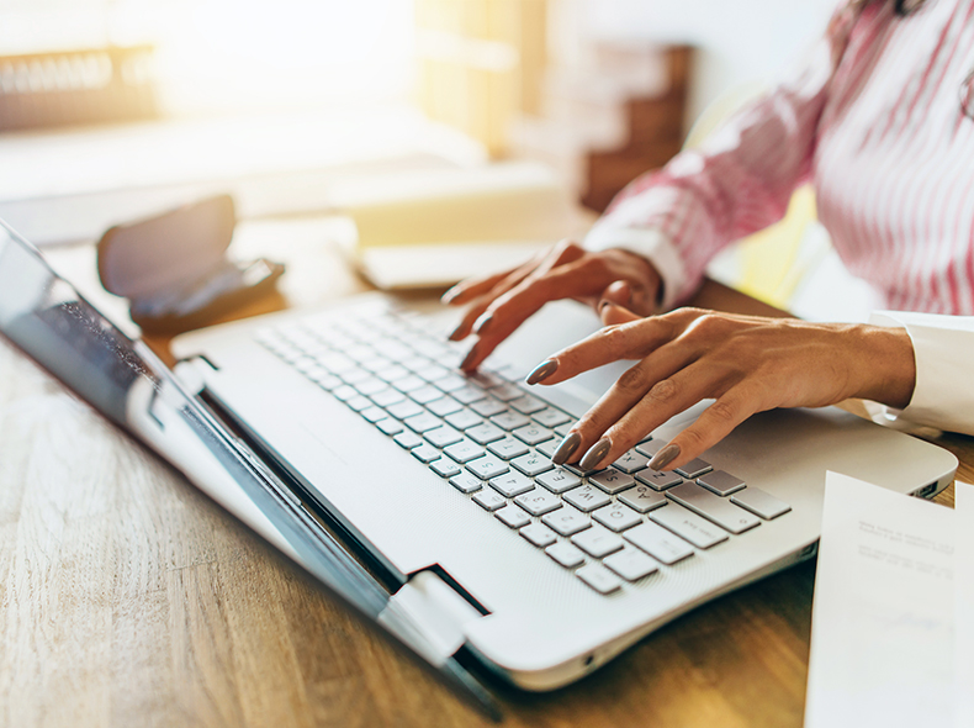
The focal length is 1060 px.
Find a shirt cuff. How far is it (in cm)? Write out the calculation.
Pixel: (647, 251)
Edges: (598, 221), (687, 284)
Size in the image = √((687 − 598)² + (284 − 221)²) = 109 px
Actual size ≈ 7.4 cm
Distance = focal length × actual size / size in the image = 1060 × 7.4 / 109 = 72.0 cm
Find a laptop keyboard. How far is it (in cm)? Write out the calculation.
Pixel: (518, 449)
Edges: (259, 331), (718, 546)
Size in the image = √((718 − 259)² + (546 − 331)²) = 507 px
Actual size ≈ 22.5 cm
Distance = focal length × actual size / size in the image = 1060 × 22.5 / 507 = 47.0 cm
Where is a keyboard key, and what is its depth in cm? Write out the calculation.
Pixel: (713, 507)
Edges: (671, 488), (760, 525)
Size in the image = √((760 − 671)² + (525 − 488)²) = 96 px
Actual size ≈ 3.9 cm
Distance = focal length × actual size / size in the image = 1060 × 3.9 / 96 = 43.1 cm
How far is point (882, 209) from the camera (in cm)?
72.3
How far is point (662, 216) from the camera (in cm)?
73.9
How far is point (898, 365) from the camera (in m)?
0.518
